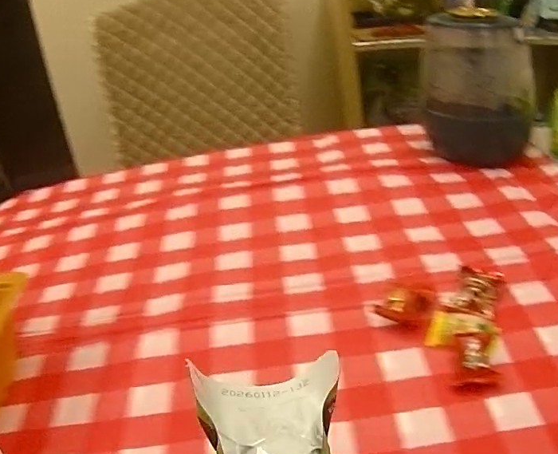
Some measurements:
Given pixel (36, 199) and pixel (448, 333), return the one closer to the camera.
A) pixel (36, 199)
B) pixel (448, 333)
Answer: B
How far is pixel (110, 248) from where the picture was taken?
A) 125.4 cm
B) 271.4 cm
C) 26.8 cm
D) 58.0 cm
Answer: D
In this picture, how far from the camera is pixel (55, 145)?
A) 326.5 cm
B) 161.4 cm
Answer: A
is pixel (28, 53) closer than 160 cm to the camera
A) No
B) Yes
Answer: A
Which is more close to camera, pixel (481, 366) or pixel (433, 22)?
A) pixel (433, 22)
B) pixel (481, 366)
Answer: B
